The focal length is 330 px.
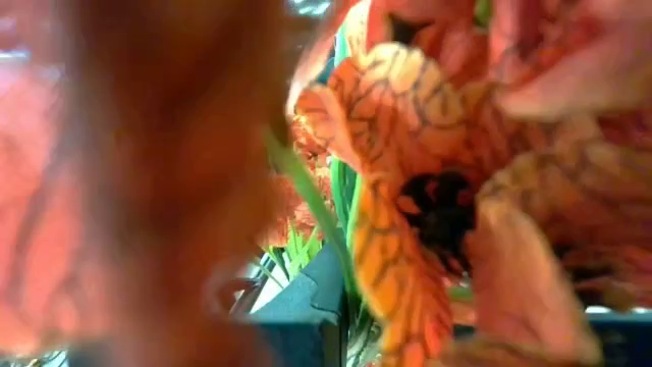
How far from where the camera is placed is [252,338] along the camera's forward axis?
35 millimetres

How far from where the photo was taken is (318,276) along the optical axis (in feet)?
0.236

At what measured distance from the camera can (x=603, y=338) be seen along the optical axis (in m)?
0.035

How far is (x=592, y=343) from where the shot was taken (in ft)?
0.116
